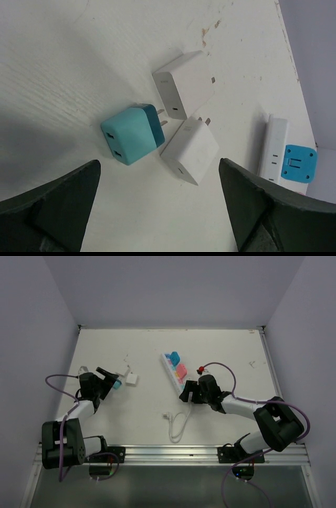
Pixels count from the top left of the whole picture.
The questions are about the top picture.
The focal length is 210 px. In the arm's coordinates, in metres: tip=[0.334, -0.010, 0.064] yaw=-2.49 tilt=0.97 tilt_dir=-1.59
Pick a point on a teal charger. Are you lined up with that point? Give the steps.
Teal charger: at (132, 134)
Where the gripper would land if it went straight down: (133, 152)
Gap right in the image ≈ -0.001 m
Gap up in the image ≈ 0.016 m
Image right, in the arm's axes = (cos(yaw), sin(yaw)) = (cos(-2.49), sin(-2.49)) = (-0.795, -0.606)
Image up, in the arm's axes = (-sin(yaw), cos(yaw)) = (0.606, -0.795)
Move = gap right × image right + gap up × image up = -0.001 × (-0.795, -0.606) + 0.016 × (0.606, -0.795) = (0.010, -0.012) m
Target = tip + move = (0.334, -0.010) + (0.010, -0.012) = (0.344, -0.022) m
Length of the move = √(0.010² + (-0.012)²) = 0.016 m
Lined up (within 0.02 m)? 0.016 < 0.02, so yes
